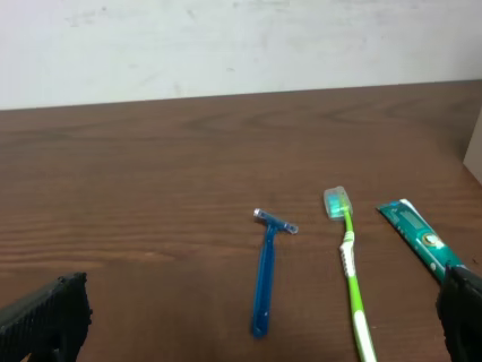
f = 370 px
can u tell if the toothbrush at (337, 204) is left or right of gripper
Going by the photo, right.
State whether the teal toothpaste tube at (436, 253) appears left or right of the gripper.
The teal toothpaste tube at (436, 253)? right.
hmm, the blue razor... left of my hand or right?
From what I can see, right.
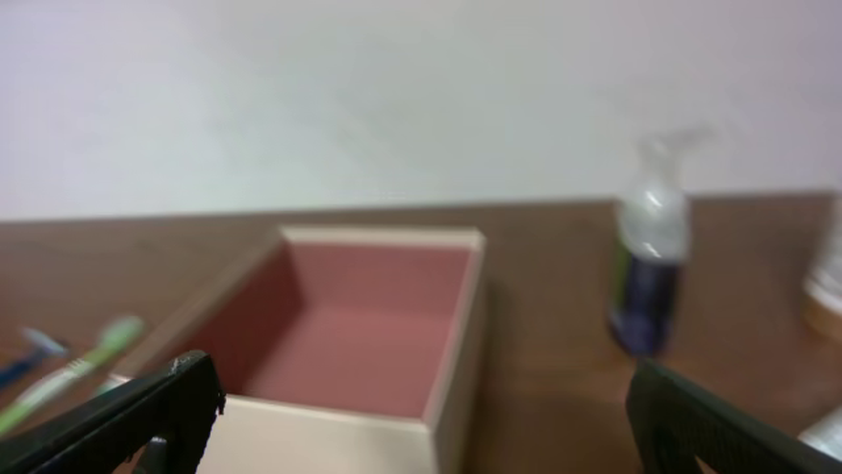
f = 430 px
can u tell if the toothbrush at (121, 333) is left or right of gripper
Going by the photo, left.
